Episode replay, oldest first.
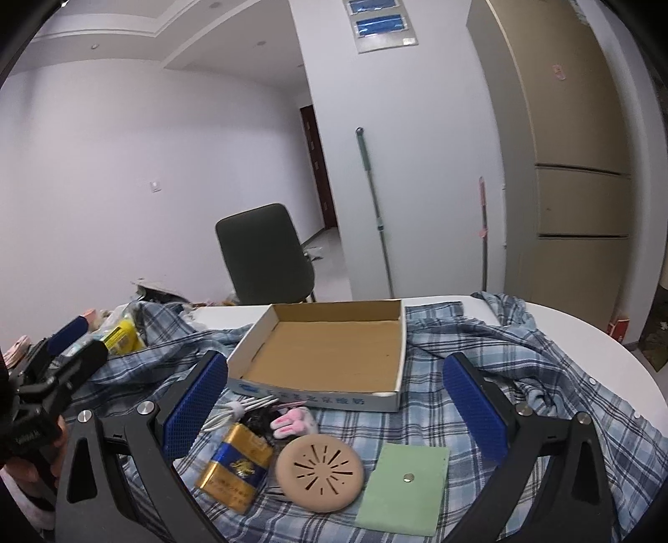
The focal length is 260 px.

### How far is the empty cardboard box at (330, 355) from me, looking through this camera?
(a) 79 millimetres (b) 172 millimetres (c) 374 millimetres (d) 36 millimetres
c

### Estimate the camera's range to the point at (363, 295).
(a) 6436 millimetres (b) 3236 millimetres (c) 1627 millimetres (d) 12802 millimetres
c

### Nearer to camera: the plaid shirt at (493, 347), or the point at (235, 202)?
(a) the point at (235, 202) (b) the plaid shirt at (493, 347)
b

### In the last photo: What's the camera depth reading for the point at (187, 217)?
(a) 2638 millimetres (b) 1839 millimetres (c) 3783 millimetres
b

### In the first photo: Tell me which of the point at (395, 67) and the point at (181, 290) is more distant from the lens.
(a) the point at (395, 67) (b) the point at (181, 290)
b

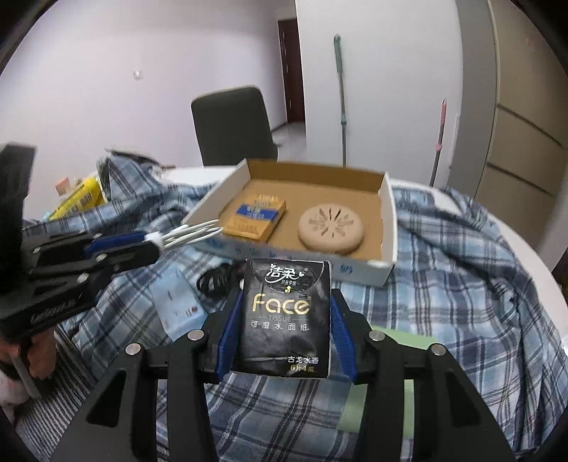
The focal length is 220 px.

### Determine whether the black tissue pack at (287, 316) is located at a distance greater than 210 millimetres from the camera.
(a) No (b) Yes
a

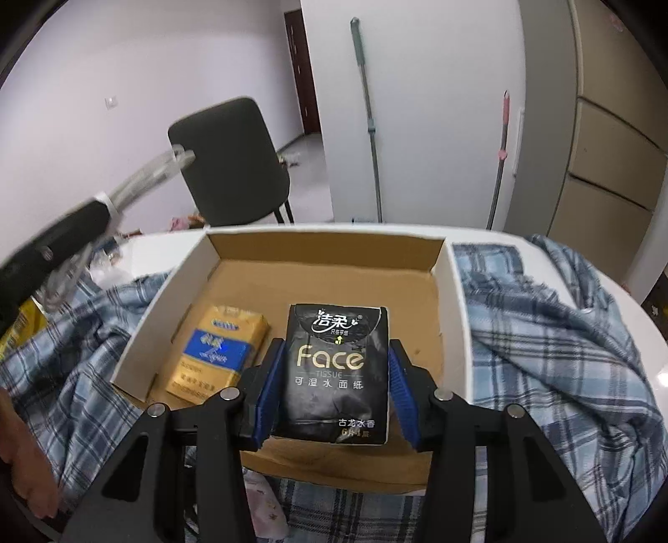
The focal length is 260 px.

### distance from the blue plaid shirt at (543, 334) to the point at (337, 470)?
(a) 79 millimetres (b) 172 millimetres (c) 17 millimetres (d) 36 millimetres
b

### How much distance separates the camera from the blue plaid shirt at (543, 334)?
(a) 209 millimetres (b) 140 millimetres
b

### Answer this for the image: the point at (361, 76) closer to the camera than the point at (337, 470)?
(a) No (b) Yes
a

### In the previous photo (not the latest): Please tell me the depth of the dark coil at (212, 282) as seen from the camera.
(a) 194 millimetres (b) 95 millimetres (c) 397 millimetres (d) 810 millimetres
a

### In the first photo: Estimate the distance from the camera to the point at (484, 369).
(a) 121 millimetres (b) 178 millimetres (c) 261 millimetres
c

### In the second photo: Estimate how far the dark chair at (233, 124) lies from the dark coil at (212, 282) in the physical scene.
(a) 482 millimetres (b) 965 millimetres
b

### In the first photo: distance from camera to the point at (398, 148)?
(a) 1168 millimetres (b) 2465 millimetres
a

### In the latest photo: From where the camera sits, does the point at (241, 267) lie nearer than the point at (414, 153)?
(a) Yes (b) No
a

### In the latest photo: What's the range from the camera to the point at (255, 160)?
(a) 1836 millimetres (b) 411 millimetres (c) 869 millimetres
c

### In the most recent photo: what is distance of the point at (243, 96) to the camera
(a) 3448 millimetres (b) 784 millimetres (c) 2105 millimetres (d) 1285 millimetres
c

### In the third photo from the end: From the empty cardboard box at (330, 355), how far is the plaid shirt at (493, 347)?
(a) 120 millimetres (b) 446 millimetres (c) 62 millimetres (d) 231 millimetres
d

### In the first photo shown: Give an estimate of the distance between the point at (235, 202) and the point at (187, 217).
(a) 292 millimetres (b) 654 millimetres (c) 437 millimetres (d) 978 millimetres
b

